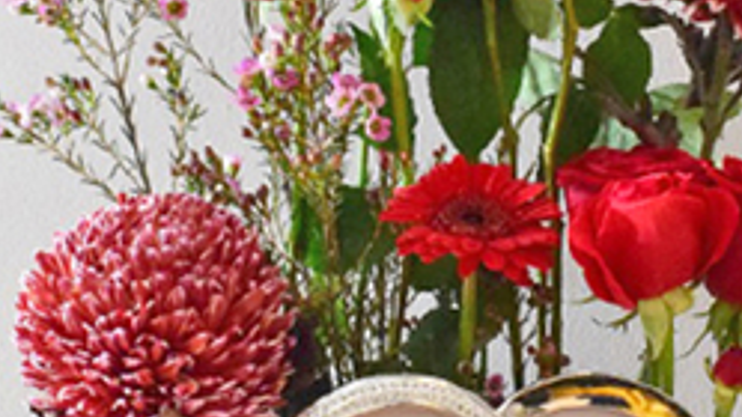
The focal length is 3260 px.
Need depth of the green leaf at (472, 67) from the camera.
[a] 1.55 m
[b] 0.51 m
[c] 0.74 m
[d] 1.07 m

[a] 1.55 m

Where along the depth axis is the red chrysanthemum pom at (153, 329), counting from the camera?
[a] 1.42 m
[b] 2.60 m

[a] 1.42 m

